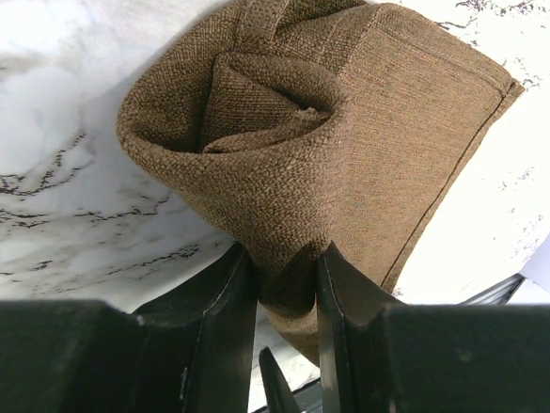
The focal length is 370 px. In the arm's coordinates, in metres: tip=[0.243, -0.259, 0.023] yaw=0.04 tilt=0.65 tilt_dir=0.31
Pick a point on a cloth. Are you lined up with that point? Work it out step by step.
Cloth: at (314, 116)
Where the gripper would land, going straight down: (273, 222)
Offset right in the picture ≈ 0.002 m
Offset up in the picture ≈ 0.061 m
Picture right, in the arm's axes = (cos(yaw), sin(yaw)) = (cos(0.04), sin(0.04)) = (0.999, 0.040)
Picture up, in the arm's axes = (-sin(yaw), cos(yaw)) = (-0.040, 0.999)
Move = offset right · picture right + offset up · picture up = 0.002 · (0.999, 0.040) + 0.061 · (-0.040, 0.999) = (0.000, 0.061) m
Goal = tip + move = (0.243, -0.259) + (0.000, 0.061) = (0.243, -0.198) m
Length of the move = √(0.000² + 0.061²) = 0.061 m
Lined up (within 0.02 m)? 0.061 ≥ 0.02, so no
